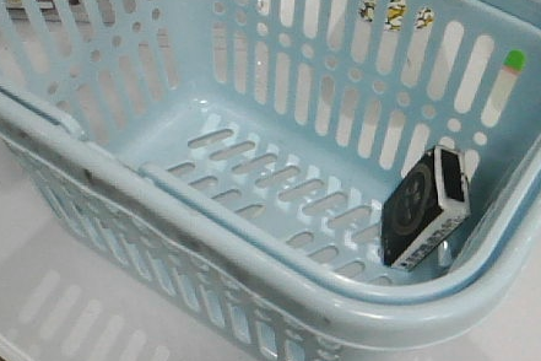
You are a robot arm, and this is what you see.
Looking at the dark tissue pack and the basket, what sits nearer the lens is the dark tissue pack.
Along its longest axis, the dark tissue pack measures 82 mm.
